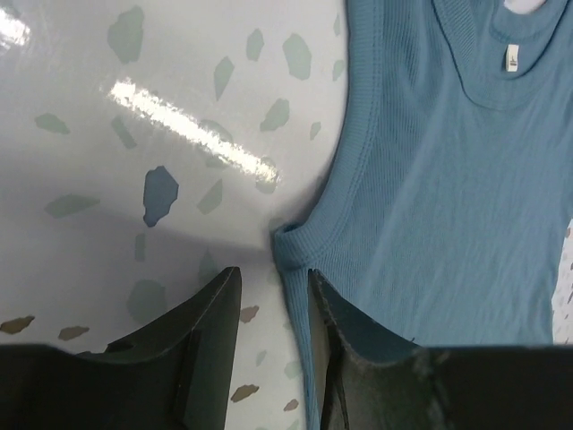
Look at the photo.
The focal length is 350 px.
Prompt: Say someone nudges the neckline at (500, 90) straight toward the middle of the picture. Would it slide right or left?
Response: left

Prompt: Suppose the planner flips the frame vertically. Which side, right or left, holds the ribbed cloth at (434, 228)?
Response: right

